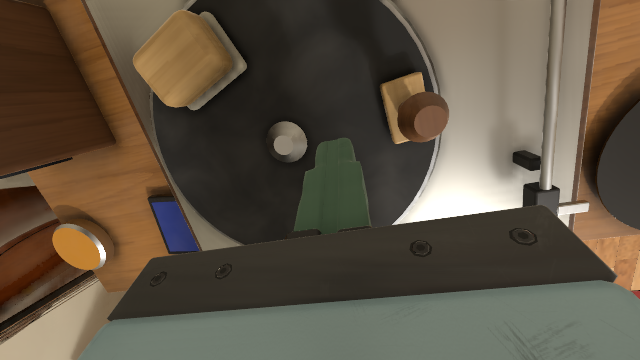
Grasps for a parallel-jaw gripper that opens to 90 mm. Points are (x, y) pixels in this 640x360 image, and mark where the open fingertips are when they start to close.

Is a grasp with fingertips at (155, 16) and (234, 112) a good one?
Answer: Yes

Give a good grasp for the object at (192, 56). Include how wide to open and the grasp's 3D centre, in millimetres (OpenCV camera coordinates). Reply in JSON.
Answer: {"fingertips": [[154, 15], [240, 109]], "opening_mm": 86, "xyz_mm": [-91, -87, 188]}

